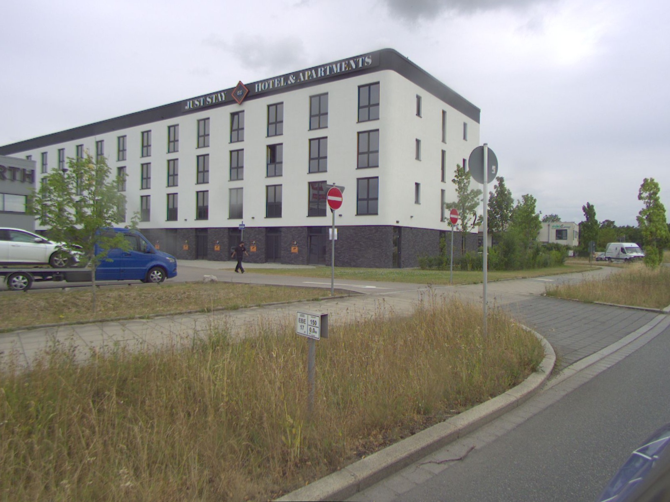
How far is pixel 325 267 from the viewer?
2636 centimetres

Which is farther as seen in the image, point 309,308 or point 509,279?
point 509,279

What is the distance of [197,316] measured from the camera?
7625 millimetres

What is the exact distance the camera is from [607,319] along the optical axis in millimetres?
8800

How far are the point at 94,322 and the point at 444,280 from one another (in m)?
12.6

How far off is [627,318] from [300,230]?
2450 centimetres

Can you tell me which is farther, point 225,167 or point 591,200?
point 591,200

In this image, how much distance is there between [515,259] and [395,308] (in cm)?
2120

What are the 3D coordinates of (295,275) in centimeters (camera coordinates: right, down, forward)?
(-200, 117, 2098)

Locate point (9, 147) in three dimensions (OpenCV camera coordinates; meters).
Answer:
(-45.17, -13.88, 55.14)

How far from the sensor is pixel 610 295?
1177 cm

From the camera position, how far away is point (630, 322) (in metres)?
8.61

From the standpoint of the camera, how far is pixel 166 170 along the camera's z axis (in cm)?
3935

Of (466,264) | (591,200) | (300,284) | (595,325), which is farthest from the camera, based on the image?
(591,200)

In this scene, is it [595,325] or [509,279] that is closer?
[595,325]

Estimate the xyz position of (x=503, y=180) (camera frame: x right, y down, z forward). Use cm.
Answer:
(1253, -506, 3167)

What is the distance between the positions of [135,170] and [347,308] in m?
39.7

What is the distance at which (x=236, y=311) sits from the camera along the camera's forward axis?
8198 millimetres

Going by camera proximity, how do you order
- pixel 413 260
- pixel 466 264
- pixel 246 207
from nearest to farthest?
pixel 466 264, pixel 413 260, pixel 246 207

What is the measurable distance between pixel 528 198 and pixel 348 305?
3354 centimetres

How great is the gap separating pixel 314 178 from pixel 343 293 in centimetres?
2036

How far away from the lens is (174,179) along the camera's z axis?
39522 mm

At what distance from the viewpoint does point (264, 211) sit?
33419mm
